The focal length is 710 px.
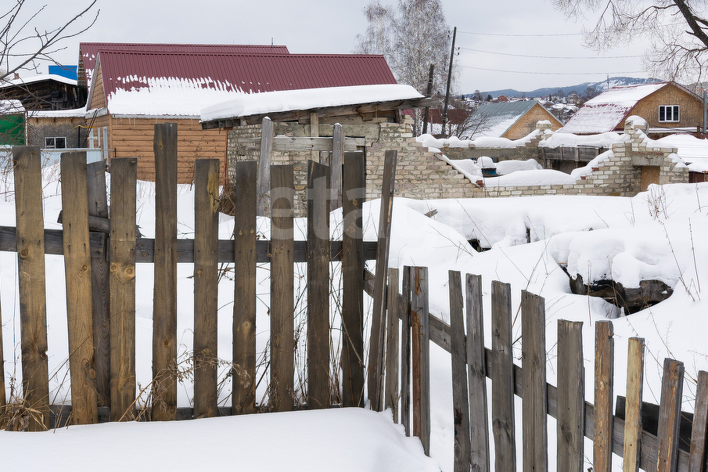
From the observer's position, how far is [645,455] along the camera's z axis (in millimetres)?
2078

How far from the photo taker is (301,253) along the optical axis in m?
3.43

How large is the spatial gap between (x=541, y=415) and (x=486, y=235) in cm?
570

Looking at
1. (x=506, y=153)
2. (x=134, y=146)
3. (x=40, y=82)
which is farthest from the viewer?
(x=40, y=82)

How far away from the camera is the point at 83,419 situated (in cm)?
328

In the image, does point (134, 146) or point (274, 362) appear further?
point (134, 146)

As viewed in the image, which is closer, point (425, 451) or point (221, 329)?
point (425, 451)

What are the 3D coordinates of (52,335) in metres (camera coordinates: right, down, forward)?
(-1.88, 0.61, 4.47)

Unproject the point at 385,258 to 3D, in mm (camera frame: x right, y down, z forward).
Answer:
(150, 106, 3398)

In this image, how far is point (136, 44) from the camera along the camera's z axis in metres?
29.2

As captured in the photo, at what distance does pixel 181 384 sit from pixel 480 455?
1.68 meters

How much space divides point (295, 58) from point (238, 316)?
2086cm

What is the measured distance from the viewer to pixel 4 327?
16.9 ft

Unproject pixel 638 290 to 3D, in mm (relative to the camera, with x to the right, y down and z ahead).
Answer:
(2170, 413, 5406)

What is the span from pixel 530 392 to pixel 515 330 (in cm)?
249

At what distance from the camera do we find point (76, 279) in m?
3.16

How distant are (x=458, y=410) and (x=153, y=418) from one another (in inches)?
55.9

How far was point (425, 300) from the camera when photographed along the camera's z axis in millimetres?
3200

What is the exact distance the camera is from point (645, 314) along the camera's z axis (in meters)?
4.99

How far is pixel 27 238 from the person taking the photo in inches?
122

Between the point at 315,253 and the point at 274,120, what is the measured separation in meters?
11.7

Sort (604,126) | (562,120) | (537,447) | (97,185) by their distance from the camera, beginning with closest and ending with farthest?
1. (537,447)
2. (97,185)
3. (604,126)
4. (562,120)
